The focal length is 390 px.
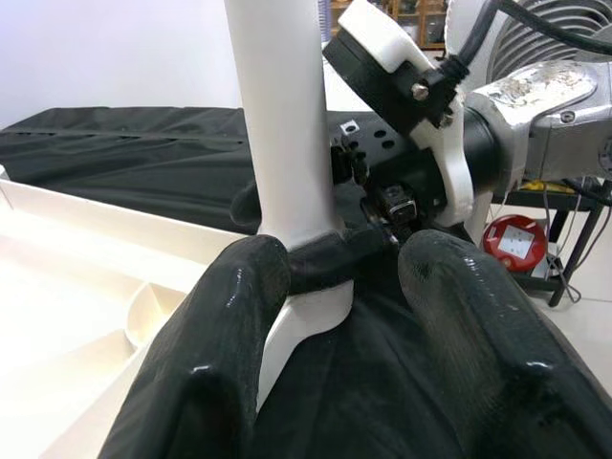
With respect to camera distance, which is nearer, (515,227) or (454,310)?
(454,310)

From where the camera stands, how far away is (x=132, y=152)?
17.08 inches

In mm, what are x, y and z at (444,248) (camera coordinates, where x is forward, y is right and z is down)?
(81, 29, 5)

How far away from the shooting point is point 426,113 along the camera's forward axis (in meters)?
0.165

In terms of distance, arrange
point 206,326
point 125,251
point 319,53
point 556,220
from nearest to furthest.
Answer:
point 206,326 → point 319,53 → point 125,251 → point 556,220

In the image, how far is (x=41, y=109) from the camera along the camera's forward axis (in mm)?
562

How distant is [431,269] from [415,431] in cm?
12.1

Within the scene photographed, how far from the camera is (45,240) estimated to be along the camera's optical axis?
28.4 centimetres

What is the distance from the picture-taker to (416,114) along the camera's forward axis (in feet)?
0.545

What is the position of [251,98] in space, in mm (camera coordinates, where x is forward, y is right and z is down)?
(172, -27, -58)

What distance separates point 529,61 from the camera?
23.6 cm

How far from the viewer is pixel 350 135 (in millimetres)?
206

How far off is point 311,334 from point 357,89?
129 mm

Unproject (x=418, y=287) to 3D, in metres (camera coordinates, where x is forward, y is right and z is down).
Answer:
(0.089, 0.025, 0.014)

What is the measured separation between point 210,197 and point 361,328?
199 millimetres

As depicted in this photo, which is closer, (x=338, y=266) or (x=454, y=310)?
(x=454, y=310)

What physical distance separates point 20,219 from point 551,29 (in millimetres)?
395

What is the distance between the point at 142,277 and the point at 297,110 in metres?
0.150

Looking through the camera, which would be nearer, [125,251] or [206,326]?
[206,326]

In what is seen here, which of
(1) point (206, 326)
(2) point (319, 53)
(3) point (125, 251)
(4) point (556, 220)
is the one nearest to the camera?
(1) point (206, 326)

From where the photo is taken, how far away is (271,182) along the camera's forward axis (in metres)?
0.191

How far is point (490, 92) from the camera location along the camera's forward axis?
0.202 metres

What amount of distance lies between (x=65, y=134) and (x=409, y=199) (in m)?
0.471
